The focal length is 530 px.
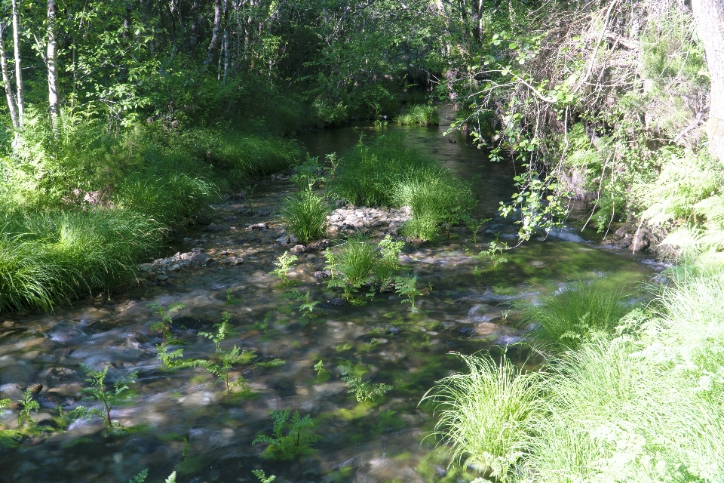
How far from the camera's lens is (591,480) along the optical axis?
8.54 ft

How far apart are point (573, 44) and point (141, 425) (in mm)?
7191

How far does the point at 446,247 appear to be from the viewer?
9.25m

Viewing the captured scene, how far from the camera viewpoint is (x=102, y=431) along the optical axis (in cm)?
435

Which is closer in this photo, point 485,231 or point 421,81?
point 485,231

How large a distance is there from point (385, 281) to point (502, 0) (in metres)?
10.3

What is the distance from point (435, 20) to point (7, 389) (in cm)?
1603

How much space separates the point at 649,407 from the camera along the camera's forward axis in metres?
3.16

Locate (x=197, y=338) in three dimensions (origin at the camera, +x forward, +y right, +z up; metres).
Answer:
(6.07, -1.87, -1.10)

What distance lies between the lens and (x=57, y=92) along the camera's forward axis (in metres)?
9.68

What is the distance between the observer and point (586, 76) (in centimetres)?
554

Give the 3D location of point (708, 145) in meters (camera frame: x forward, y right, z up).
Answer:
(6.26, 4.06, 1.13)

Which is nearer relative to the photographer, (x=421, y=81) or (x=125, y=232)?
(x=125, y=232)

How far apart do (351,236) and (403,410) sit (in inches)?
212

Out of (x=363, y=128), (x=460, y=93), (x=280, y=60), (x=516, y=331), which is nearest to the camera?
(x=516, y=331)

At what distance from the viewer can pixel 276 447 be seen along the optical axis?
418cm

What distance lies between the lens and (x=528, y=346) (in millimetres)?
5484

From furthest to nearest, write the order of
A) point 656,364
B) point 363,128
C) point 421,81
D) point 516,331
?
point 421,81
point 363,128
point 516,331
point 656,364

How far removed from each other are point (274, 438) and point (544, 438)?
2.10 m

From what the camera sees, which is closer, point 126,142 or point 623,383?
point 623,383

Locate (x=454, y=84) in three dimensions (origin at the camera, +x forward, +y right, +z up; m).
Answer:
(14.97, 2.59, 4.41)

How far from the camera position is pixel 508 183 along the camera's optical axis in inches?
546

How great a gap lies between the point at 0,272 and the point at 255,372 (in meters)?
3.30
